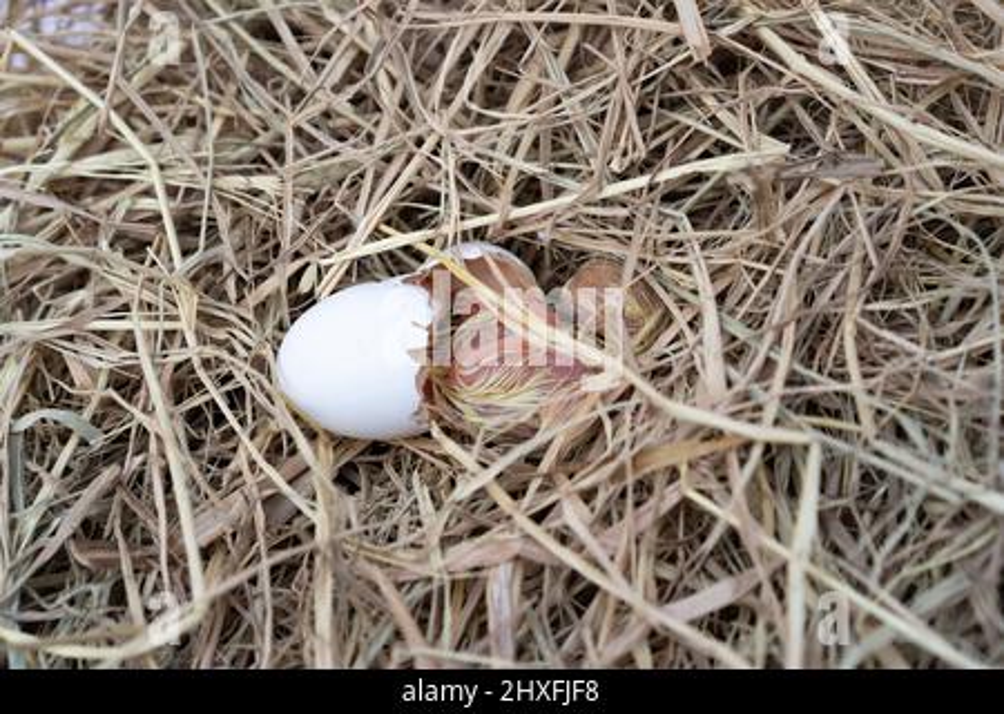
[request] Compute the depth of the spot at [436, 90] in camera coordinates. Give it in millimetres. Answer in JSON.
[reply] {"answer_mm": 493}
[request] Checking: how far is the spot at [166, 266] from my camera right now (millimetres)? Answer in JSON.
[reply] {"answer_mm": 491}
[request] How long would a straight line from the cracked eggshell @ [378, 346] to the spot at [27, 288] be (millimetres)? Answer in JSON.
[reply] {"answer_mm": 115}
[request] Give me the depth of the cracked eggshell @ [378, 346]. Give it in millimetres. Answer in JSON.
[reply] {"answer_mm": 446}
